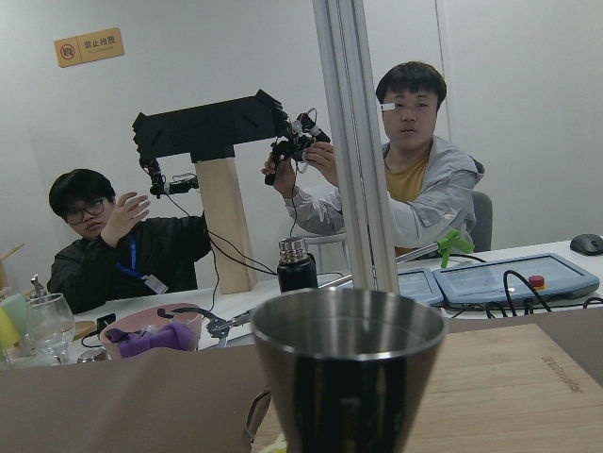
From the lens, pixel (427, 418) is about 0.40 metres away.
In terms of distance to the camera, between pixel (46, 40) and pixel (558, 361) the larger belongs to pixel (46, 40).
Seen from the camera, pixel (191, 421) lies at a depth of 0.49 metres.
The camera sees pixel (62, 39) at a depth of 2.44 metres.
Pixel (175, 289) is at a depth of 1.49 metres.
